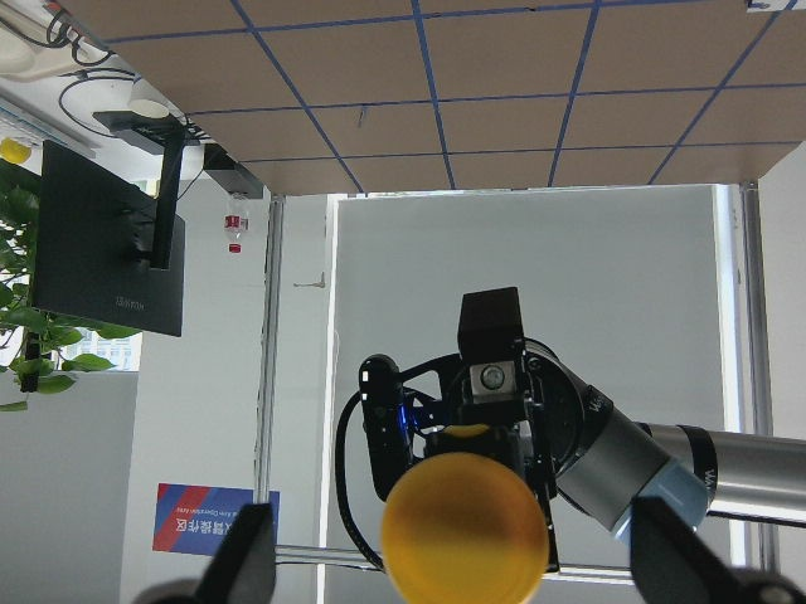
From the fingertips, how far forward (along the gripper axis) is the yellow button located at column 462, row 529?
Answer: 5.4 centimeters
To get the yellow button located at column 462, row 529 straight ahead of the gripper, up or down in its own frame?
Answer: down
